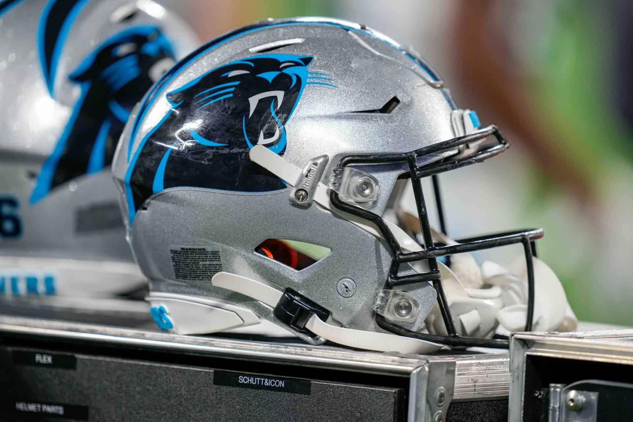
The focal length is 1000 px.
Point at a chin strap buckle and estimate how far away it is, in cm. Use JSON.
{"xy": [298, 311], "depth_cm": 79.4}
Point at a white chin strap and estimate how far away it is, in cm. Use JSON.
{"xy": [324, 326], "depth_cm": 78.8}
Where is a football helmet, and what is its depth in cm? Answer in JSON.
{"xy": [315, 195], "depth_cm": 78.4}
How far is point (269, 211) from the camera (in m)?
0.796
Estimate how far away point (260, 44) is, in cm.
83.6
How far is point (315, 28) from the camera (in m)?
0.841
